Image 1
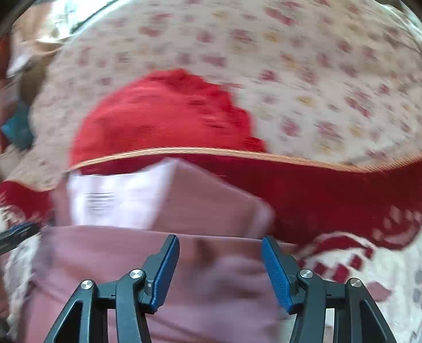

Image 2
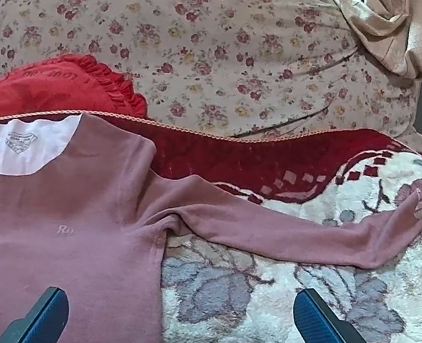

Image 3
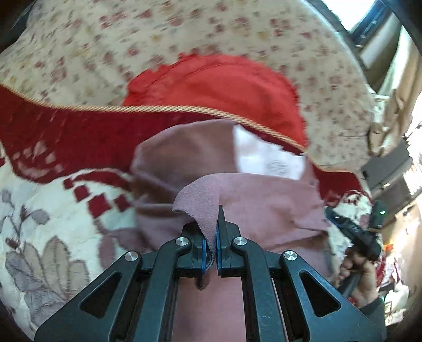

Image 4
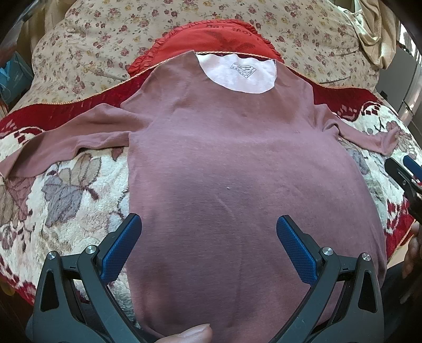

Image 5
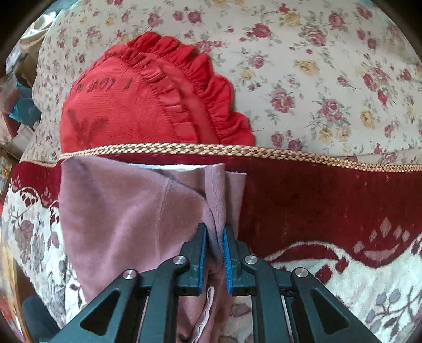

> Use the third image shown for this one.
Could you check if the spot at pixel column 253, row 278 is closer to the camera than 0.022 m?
nope
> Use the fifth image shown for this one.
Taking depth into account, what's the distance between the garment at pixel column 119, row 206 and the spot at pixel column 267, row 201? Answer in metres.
0.139
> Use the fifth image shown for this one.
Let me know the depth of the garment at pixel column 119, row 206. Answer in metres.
0.124
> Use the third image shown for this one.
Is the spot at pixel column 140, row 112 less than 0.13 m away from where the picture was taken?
nope
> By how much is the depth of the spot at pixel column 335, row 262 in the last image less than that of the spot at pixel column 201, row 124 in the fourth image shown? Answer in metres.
0.092
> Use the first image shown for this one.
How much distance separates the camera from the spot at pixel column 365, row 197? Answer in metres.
0.193
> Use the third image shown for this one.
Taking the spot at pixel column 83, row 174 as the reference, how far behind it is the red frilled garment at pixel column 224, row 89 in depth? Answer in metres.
0.053
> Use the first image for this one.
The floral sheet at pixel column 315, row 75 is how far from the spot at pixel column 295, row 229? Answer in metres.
0.271
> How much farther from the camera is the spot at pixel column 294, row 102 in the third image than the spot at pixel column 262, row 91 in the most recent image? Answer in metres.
0.134
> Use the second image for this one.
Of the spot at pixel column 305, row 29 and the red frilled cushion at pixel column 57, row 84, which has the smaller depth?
red frilled cushion at pixel column 57, row 84
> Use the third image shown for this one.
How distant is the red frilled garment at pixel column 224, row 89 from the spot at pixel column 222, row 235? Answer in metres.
0.213
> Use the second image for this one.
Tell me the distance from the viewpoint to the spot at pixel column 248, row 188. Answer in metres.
0.437
